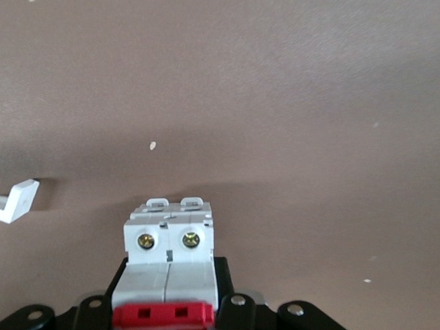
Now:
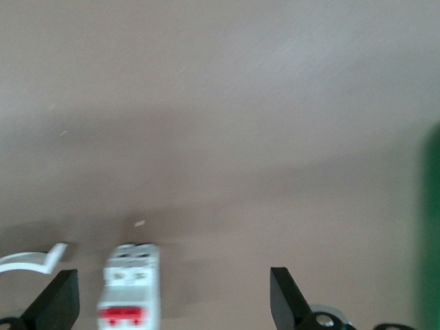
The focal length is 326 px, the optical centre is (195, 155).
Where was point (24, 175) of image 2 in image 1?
out of view
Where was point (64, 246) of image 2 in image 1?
[35, 186]
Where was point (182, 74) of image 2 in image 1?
out of view
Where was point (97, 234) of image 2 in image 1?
[88, 164]
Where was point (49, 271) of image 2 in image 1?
[11, 217]
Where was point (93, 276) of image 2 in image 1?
[84, 231]
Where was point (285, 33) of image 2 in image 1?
out of view
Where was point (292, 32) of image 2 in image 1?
out of view
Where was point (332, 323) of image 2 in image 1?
on the gripper
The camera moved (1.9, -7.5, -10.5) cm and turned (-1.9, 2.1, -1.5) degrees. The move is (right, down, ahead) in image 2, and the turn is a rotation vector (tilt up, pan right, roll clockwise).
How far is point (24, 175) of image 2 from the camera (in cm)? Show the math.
Match in image 1: out of view, so can't triangulate
Estimated depth ≈ 28.3 cm
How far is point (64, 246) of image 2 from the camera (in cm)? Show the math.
Match in image 1: (35, 186)
Lens distortion: small
Corrected for the turn = (35, 186) rotated by (1.9, -2.1, 1.5) degrees = (20, 171)
Disparity in y = 171 − 246 = -75 px
Pixels from centre = 171 − 155 = 16 px
Depth = (focal length × move down − pixels from centre × move ahead) ÷ disparity = (326 × (-7.5) − 16 × (-10.5)) ÷ (-75) = (-2445 − (-168)) ÷ (-75) = -2277 ÷ (-75) = 30.4 cm
